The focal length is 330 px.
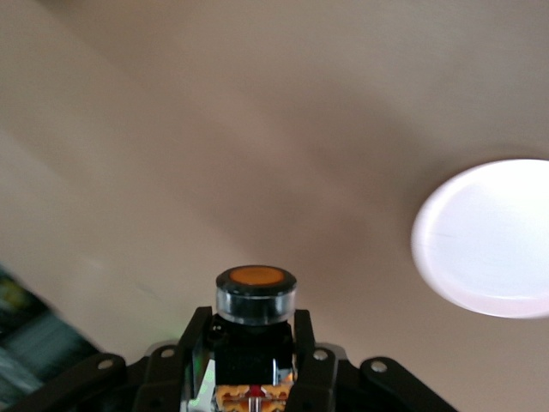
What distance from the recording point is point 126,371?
0.111 m

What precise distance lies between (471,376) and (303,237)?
11.29 inches

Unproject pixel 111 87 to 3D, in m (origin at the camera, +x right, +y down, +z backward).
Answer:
(-0.230, -0.166, -0.458)

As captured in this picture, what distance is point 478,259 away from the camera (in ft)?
1.213

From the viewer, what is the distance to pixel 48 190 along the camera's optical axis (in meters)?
0.575

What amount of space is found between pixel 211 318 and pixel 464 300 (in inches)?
13.57

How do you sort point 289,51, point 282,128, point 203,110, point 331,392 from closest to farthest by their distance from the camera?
point 331,392, point 289,51, point 282,128, point 203,110

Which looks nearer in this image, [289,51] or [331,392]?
[331,392]

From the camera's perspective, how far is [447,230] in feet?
1.213

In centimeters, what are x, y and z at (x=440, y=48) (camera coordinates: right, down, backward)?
(15.9, -15.5, -32.0)

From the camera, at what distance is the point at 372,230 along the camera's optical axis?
1.338 ft

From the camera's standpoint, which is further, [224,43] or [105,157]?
[105,157]

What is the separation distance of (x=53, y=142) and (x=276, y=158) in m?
0.378

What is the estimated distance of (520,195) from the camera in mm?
335

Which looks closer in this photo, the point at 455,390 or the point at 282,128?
the point at 282,128

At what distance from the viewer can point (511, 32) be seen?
29.8 centimetres

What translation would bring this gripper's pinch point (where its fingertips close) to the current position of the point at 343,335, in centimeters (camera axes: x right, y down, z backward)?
(10.7, 12.4, -31.1)

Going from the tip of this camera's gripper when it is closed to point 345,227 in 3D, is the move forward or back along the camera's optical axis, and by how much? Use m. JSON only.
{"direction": "forward", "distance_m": 0.254}

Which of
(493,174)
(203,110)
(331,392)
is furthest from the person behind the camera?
(203,110)

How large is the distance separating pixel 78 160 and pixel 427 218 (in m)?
0.517

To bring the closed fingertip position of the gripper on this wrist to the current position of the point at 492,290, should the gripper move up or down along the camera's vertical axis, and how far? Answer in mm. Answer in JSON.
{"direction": "down", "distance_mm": 36}

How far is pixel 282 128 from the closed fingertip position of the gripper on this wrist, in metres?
0.283

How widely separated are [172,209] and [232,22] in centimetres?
26.7

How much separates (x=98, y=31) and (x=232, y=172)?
0.842 feet

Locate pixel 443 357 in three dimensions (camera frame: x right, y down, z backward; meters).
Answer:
(0.221, 0.199, -0.437)

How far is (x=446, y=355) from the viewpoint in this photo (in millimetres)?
434

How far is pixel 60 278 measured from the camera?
2.151 ft
